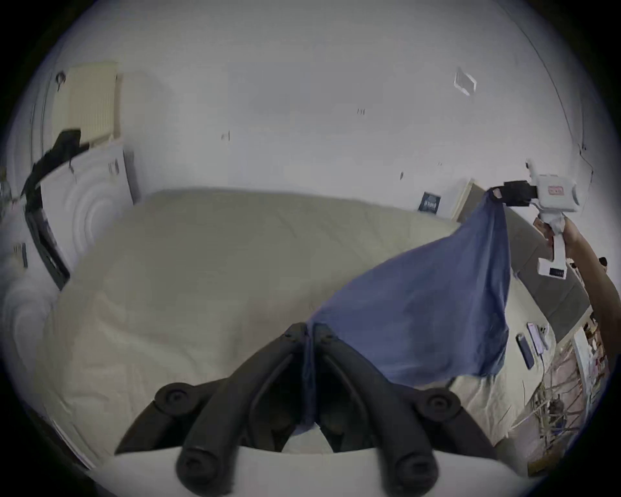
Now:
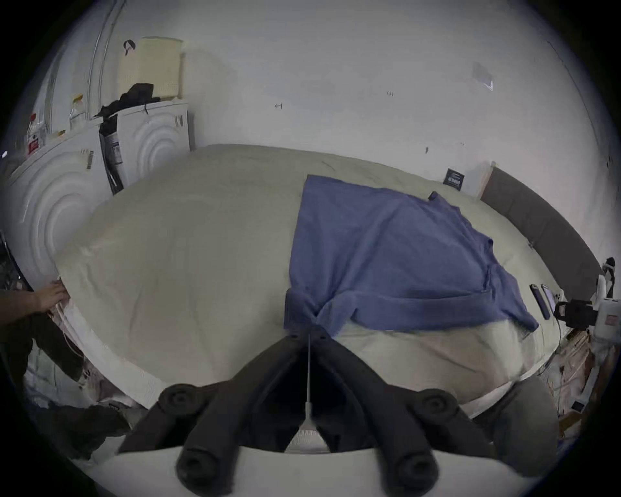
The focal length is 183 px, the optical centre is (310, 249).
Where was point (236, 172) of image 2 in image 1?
[172, 269]
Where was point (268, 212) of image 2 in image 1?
[220, 371]
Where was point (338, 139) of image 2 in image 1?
[299, 174]
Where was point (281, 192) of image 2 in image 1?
[229, 319]
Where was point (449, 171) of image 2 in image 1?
[425, 195]
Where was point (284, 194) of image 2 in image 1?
[234, 325]
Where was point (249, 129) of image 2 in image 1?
[194, 168]
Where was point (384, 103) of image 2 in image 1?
[353, 125]
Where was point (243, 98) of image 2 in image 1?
[184, 130]
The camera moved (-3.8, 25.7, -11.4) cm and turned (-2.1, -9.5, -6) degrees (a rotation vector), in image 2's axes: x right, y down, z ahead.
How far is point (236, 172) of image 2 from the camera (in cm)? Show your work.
Same point in image 1: (172, 269)
Lens distortion: too large to triangulate
Estimated depth: about 54.2 cm
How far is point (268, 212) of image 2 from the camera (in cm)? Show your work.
Same point in image 1: (220, 371)
Lens distortion: too large to triangulate
Estimated depth: about 37.8 cm
